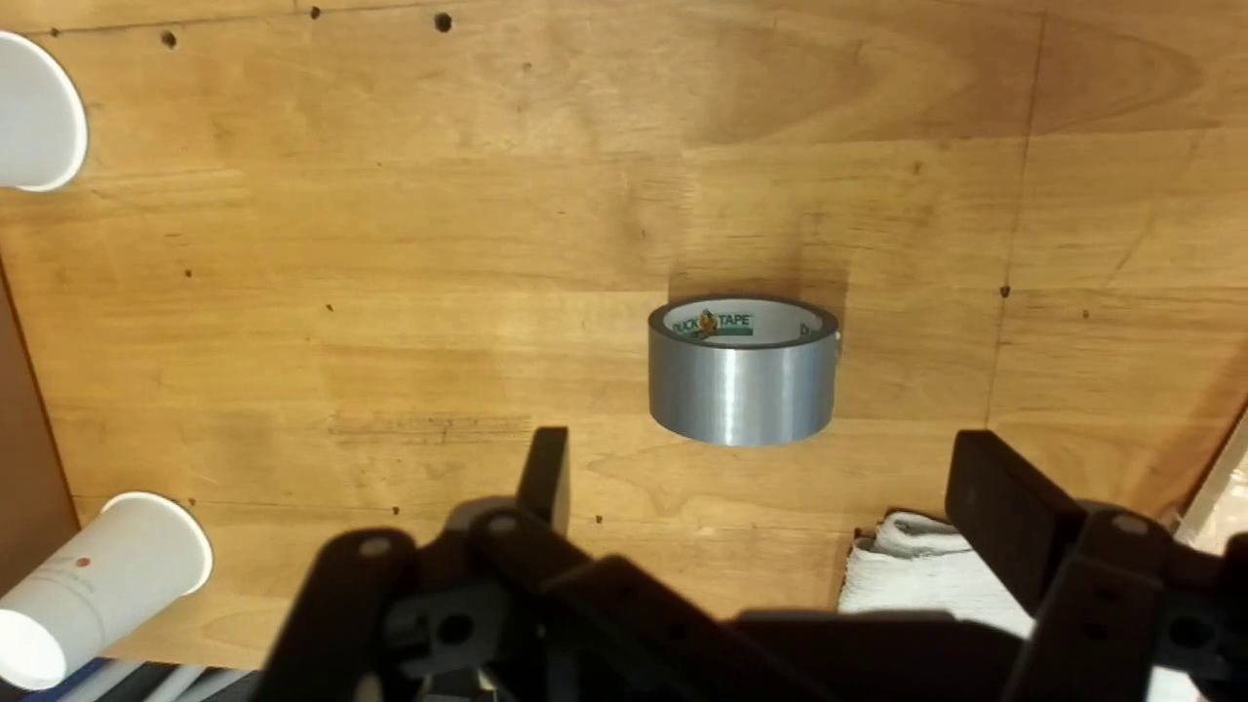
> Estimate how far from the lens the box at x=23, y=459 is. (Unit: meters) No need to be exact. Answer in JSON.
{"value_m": 0.49}
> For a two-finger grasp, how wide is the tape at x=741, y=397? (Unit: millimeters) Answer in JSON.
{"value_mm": 89}
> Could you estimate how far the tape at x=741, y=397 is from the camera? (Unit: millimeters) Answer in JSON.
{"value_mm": 326}
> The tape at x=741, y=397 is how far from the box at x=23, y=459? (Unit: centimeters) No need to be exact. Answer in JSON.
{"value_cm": 50}
